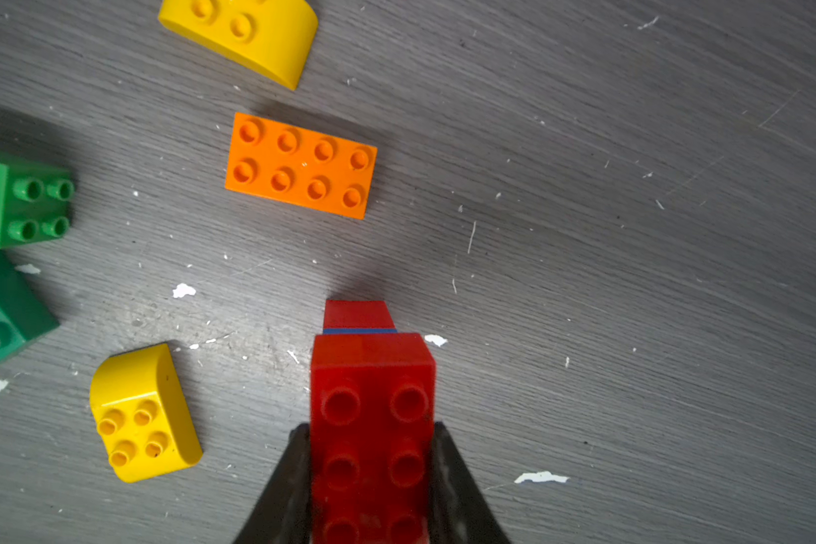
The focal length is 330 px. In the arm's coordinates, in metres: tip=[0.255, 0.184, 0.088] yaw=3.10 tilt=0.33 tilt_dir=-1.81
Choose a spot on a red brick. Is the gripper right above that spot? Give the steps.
Red brick: at (371, 376)
Where the gripper would land: (375, 439)
Gap right in the image ≈ -0.002 m
Gap up in the image ≈ 0.024 m
Image right, in the arm's axes = (cos(yaw), sin(yaw)) = (cos(3.10), sin(3.10)) = (-0.999, 0.042)
Image up, in the arm's axes = (-sin(yaw), cos(yaw)) = (-0.042, -0.999)
Move = gap right · image right + gap up · image up = -0.002 · (-0.999, 0.042) + 0.024 · (-0.042, -0.999) = (0.001, -0.024) m
Goal = tip + move = (0.255, 0.184) + (0.001, -0.024) = (0.256, 0.160) m
Length of the move = √(0.001² + (-0.024)²) = 0.024 m
Lined up (within 0.02 m)? 0.024 ≥ 0.02, so no
